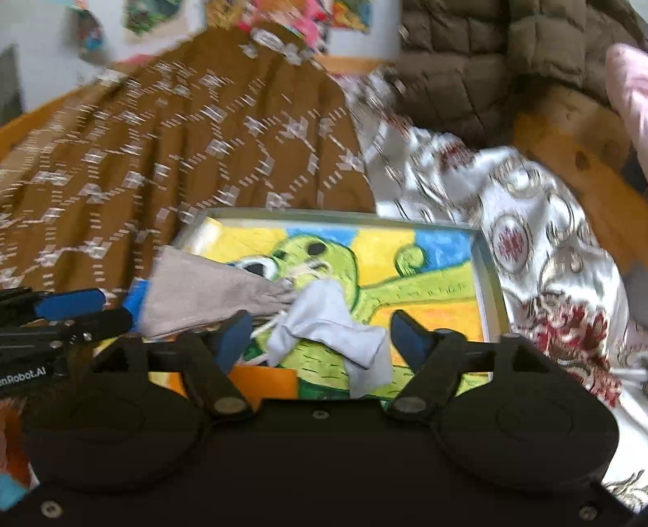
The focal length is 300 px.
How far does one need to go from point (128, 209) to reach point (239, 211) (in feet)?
0.385

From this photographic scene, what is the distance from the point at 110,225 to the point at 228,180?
0.125 meters

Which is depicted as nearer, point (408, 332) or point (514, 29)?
point (408, 332)

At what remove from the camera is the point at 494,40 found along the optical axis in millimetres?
317

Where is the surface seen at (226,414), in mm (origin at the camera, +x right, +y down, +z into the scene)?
(-20, 31, 56)

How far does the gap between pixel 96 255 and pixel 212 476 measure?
269 millimetres

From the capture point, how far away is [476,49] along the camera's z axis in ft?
1.125

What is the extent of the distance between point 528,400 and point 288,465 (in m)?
0.052

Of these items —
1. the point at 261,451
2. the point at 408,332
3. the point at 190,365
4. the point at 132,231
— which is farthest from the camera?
the point at 132,231

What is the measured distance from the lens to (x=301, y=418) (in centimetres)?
5.9

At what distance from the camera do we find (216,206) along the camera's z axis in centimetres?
26.9

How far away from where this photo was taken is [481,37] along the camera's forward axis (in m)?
0.326

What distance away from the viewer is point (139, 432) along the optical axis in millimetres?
45

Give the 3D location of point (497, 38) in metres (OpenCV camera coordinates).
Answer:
(0.259, -0.338, 0.314)

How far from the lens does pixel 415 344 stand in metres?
0.100

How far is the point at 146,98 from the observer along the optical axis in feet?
0.995

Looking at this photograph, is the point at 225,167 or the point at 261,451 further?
the point at 225,167
